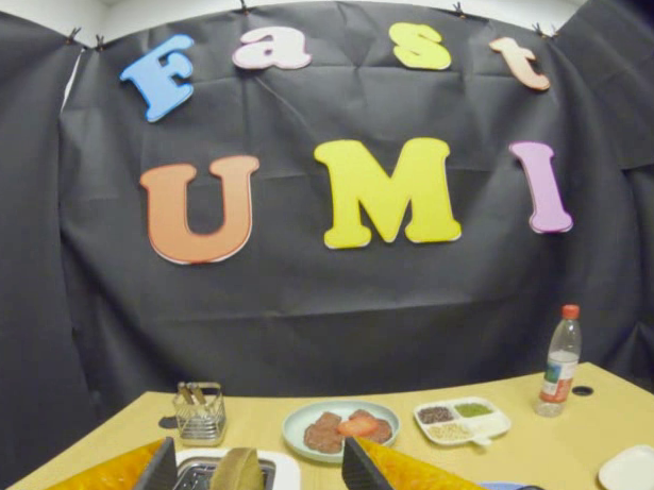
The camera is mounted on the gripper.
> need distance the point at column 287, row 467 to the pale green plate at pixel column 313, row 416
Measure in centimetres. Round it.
39 cm
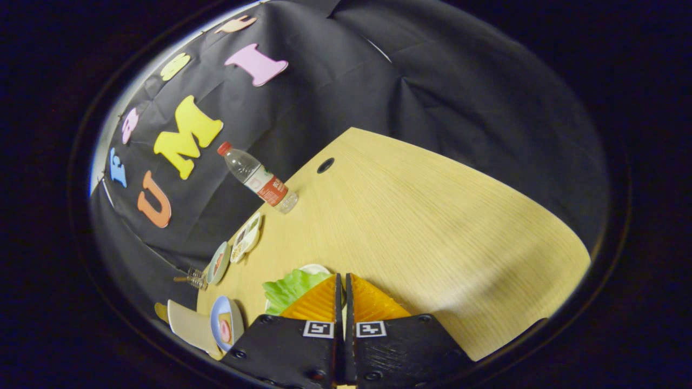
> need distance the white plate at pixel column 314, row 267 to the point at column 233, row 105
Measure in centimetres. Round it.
74 cm
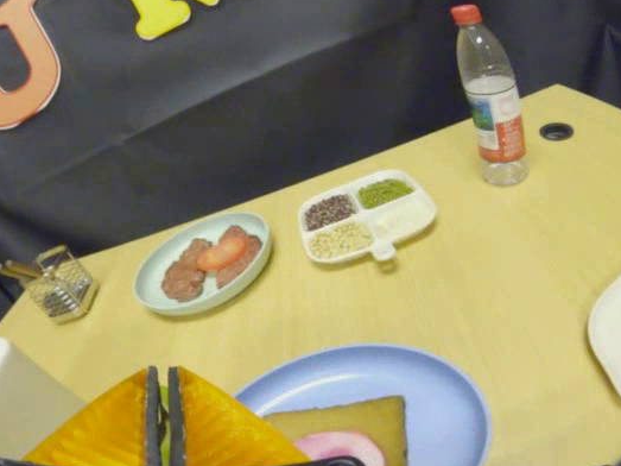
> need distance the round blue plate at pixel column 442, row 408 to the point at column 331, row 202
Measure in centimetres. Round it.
37 cm
